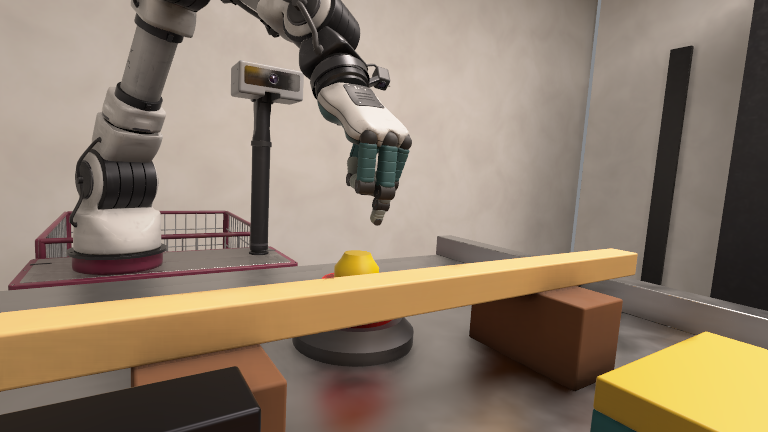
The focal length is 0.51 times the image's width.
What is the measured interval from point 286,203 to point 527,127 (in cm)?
226.1

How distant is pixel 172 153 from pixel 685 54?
3757mm

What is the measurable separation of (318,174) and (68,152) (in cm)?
123.6

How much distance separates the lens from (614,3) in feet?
11.969

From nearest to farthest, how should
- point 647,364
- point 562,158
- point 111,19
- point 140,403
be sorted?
1. point 140,403
2. point 647,364
3. point 111,19
4. point 562,158

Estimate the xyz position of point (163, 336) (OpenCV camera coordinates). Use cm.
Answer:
(-10.6, 5.8, 19.3)

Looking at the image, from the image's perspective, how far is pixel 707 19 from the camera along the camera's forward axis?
3.072m

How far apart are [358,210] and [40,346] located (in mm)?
2540

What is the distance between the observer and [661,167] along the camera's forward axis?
10.890 ft

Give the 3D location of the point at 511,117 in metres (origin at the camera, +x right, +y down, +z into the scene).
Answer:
(1.079, -0.833, 3.402)

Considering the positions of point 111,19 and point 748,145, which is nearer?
point 111,19

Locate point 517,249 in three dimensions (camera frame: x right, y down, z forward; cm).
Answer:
(121.5, 30.5, 365.9)

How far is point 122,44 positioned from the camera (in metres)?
1.899

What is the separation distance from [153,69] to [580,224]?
4001 mm

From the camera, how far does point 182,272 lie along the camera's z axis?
2.712 ft

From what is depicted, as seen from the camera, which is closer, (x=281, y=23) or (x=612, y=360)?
(x=612, y=360)

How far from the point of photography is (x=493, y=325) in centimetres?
39.4

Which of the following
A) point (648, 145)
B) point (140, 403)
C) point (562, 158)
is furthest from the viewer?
point (562, 158)

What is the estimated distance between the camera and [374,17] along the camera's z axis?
2594mm

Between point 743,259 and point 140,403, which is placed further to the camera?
point 743,259

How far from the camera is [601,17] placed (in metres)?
3.748

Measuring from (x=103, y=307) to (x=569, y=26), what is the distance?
4.308 metres

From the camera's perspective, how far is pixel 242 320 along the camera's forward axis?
212 millimetres
